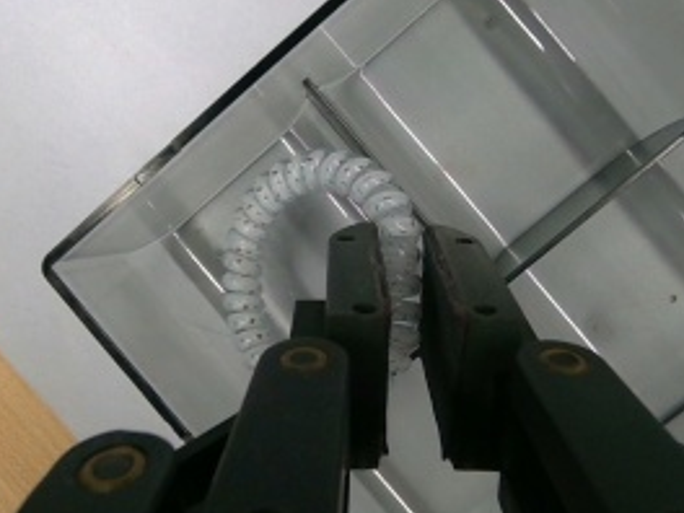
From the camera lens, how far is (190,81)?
0.144 m

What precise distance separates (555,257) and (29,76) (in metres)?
0.143

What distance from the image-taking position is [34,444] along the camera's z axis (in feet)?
0.581

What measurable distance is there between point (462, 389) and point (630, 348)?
0.278 feet

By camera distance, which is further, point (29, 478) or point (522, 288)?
point (29, 478)

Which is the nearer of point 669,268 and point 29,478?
point 669,268

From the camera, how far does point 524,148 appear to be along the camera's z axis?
0.137 metres

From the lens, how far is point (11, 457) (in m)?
0.179

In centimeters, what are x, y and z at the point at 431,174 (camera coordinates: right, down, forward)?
(2.2, -2.0, 13.9)

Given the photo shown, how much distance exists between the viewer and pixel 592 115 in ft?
0.443

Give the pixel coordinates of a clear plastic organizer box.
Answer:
[193, 136]

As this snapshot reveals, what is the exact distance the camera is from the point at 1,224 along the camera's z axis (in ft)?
0.497

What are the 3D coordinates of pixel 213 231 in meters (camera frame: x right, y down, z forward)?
(-0.033, -0.006, 0.144)

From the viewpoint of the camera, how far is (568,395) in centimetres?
6.3

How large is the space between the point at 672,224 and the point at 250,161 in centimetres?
10.5

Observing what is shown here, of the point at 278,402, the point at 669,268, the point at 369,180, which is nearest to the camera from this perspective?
the point at 278,402

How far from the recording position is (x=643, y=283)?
138 millimetres

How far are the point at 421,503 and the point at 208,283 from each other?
8.0cm
